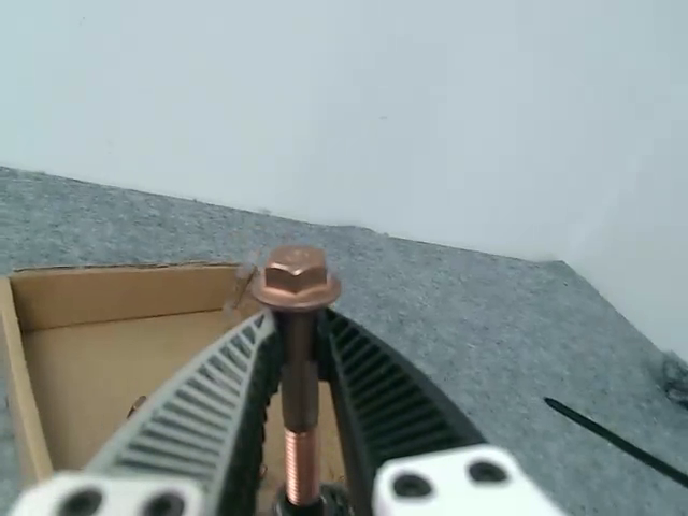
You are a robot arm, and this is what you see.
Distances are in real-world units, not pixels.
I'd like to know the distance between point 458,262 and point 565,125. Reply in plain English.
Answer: Going straight from point 458,262 to point 565,125 covers 23.4 cm.
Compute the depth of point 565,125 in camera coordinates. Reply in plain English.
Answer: The z-distance from the camera to point 565,125 is 65.9 cm.
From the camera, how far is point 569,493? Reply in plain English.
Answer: The depth at point 569,493 is 38.0 cm.
